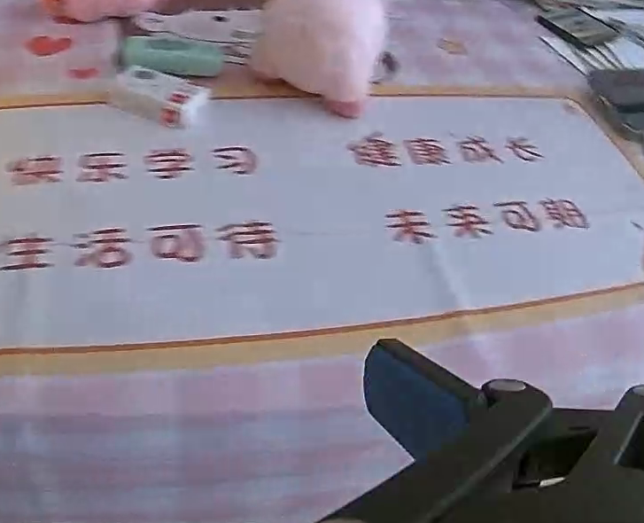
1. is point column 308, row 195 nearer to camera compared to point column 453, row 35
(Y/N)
Y
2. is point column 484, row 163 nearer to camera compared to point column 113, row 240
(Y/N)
N
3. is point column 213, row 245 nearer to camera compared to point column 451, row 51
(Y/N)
Y
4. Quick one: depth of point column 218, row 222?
33.1 cm
